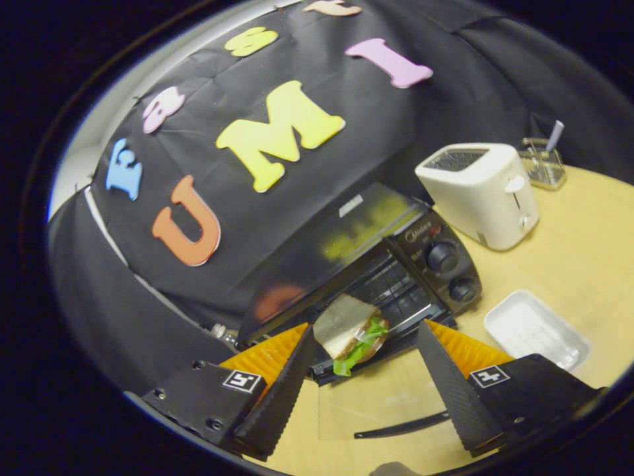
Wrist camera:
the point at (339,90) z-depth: 0.501 m
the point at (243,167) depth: 0.625 m
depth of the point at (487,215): 0.248 m
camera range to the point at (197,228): 0.691 m
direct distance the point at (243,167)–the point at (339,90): 0.409 m
